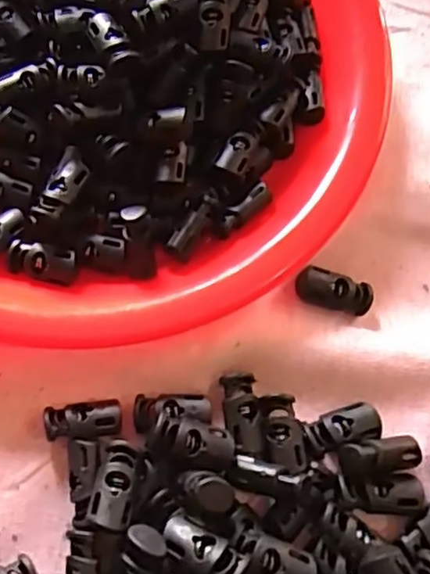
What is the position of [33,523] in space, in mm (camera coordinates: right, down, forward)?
(-64, 81, 213)

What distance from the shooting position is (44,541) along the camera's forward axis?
0.212 m

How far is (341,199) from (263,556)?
13.0 cm

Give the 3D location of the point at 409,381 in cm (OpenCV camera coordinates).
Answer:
(6.9, 3.3, 24.9)

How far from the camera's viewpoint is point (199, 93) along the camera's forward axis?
243 millimetres

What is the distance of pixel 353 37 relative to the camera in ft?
0.871

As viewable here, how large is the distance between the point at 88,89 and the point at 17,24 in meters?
0.047

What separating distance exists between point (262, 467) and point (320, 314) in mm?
65

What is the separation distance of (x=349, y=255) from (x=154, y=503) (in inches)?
4.75

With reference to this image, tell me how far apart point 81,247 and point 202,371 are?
0.065 m

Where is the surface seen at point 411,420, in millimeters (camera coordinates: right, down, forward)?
(69, 47, 248)

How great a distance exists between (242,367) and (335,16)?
0.158 meters

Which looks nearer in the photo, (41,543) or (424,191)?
(41,543)

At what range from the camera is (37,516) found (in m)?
0.214

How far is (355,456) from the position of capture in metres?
0.225

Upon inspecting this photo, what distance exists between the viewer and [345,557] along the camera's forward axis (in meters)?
0.221

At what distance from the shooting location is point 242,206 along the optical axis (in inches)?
9.64

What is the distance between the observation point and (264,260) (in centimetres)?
23.6

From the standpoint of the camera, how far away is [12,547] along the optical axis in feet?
0.685
